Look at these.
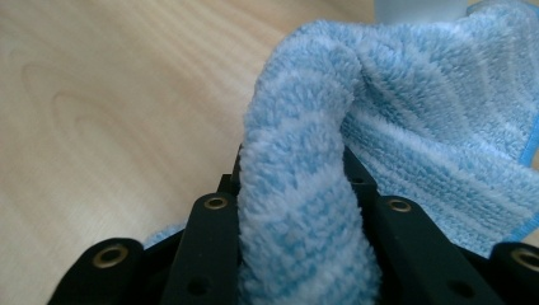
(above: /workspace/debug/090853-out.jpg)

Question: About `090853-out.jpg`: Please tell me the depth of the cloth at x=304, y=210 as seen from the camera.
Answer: It's about 0.068 meters away.

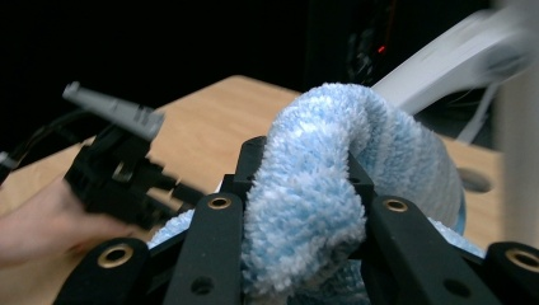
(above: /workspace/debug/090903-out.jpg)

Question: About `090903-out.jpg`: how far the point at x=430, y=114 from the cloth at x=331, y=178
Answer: That's roughly 1.942 meters.

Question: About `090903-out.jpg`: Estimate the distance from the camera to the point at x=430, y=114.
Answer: Maybe 1.723 meters.

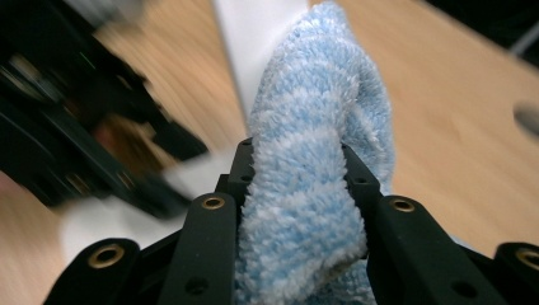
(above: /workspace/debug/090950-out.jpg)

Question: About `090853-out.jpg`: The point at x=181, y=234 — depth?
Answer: Looks like 0.073 meters.

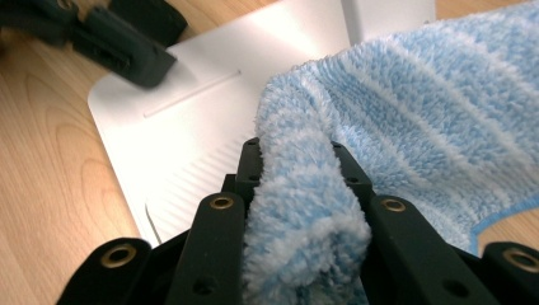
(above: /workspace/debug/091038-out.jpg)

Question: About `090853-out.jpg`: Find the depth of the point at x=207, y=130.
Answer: Estimated at 0.141 meters.

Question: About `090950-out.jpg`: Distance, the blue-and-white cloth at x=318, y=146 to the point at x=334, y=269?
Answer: Just about 0.032 meters.

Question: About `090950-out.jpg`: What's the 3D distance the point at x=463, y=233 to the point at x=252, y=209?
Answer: It comes to 0.205 meters.

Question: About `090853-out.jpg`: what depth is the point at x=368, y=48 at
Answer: Depth: 0.112 meters.

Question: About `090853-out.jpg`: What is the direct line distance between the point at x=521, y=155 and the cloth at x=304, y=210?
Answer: Close to 0.111 meters.

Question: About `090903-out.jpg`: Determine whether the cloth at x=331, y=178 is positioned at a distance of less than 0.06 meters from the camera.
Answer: nope

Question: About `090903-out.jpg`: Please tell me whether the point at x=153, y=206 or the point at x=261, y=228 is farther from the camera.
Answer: I think the point at x=153, y=206.

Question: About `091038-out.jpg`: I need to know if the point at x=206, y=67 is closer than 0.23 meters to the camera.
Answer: yep

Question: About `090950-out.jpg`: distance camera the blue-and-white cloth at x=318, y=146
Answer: The blue-and-white cloth at x=318, y=146 sits about 0.077 meters away.

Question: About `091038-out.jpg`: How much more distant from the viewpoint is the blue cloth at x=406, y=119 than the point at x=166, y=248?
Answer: Looks like 0.048 meters.

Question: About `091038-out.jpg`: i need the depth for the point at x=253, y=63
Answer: The depth is 0.174 meters.

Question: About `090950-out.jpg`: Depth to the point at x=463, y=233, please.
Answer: 0.205 meters.

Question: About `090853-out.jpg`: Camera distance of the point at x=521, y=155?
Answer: Looks like 0.117 meters.

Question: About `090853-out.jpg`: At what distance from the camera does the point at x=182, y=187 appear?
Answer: Roughly 0.130 meters.

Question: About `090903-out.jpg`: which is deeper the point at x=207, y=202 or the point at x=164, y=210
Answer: The point at x=164, y=210 is deeper.

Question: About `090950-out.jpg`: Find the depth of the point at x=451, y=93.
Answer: 0.280 meters.

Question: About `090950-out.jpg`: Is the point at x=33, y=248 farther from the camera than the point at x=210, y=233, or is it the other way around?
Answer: The point at x=33, y=248, it's more distant.

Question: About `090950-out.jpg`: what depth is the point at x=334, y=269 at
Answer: About 0.068 meters from the camera.

